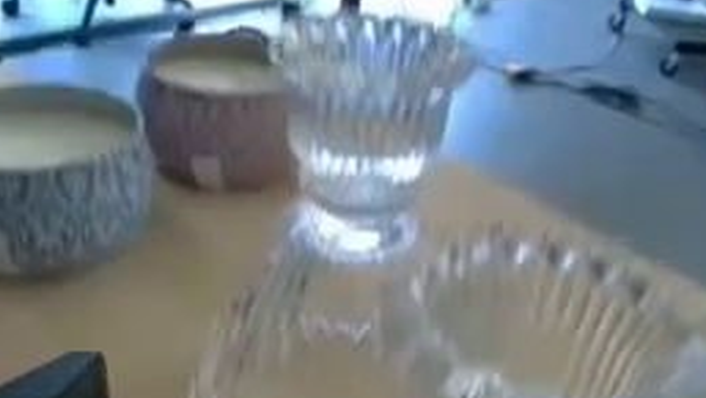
Operator: Check if point 127,253 is closer to camera than point 545,61. Write 1 for yes and 0 for no.
Robot: 1
Operator: Which is more close to camera, point 50,108 or point 504,59? Use a full sentence.
Robot: Of point 50,108 and point 504,59, the one in front from the camera's view is point 50,108.
Operator: How far away from the viewer does point 586,48 sit, in feet? Use a full sentence.
Robot: The camera is separated from point 586,48 by 10.6 ft.
